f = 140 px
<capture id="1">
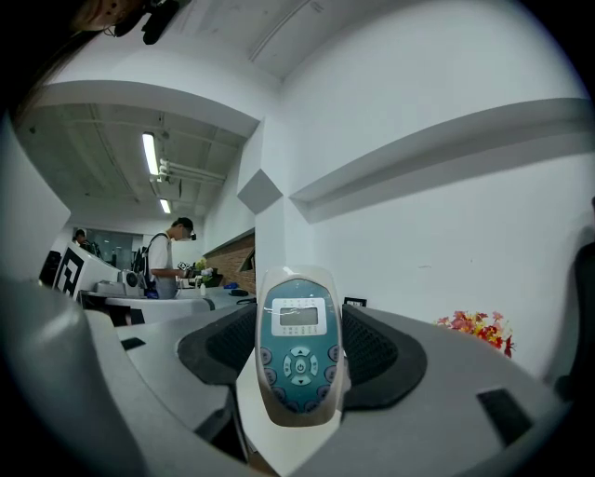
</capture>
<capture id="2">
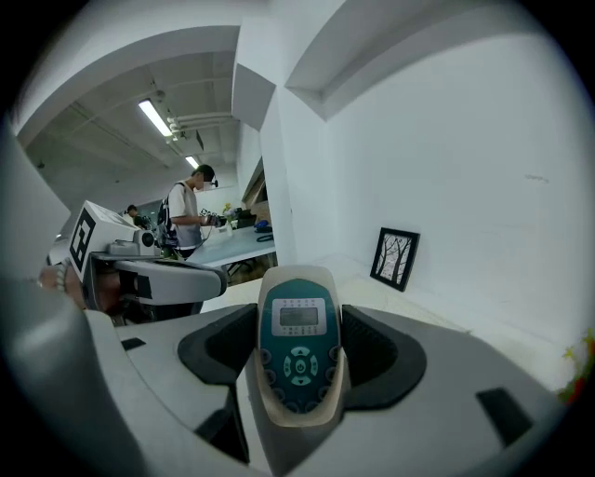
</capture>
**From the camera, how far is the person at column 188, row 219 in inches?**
40.4

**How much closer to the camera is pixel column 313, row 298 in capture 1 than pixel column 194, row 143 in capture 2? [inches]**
94.5

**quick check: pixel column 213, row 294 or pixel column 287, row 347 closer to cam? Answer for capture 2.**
pixel column 287, row 347

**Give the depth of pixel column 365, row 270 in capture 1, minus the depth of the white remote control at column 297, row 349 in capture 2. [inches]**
21.0

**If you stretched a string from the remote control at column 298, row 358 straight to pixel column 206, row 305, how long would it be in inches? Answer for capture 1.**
3.9

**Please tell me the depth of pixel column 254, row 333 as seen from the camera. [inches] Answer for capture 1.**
3.3

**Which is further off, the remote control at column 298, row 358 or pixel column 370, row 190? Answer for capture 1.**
pixel column 370, row 190

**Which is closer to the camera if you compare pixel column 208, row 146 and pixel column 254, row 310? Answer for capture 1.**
pixel column 254, row 310

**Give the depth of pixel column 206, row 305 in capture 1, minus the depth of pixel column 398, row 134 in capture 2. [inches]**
-5.9

